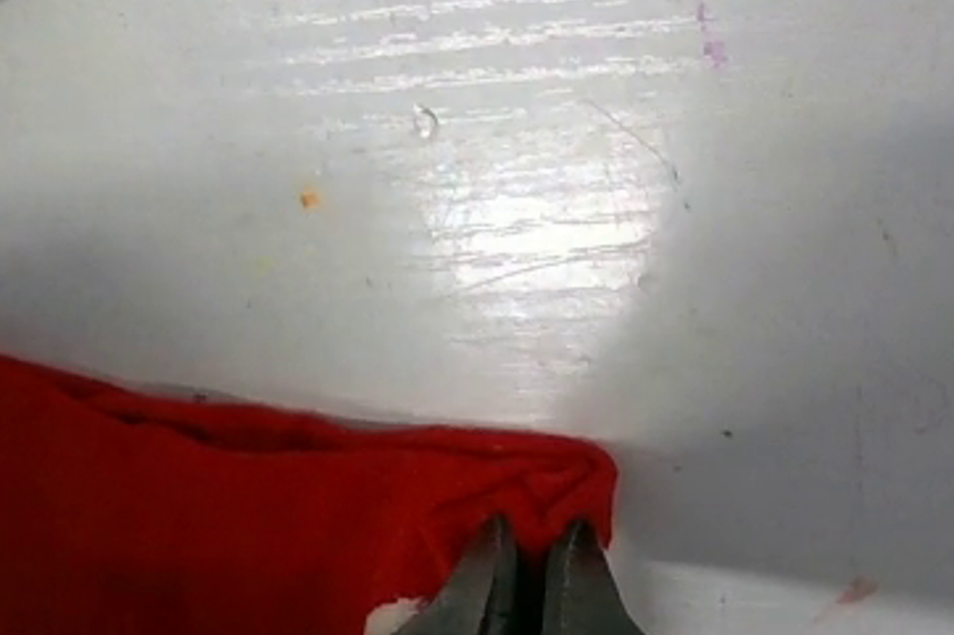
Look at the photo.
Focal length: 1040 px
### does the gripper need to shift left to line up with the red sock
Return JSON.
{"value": true}

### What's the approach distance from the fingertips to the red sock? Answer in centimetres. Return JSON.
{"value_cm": 1.9}

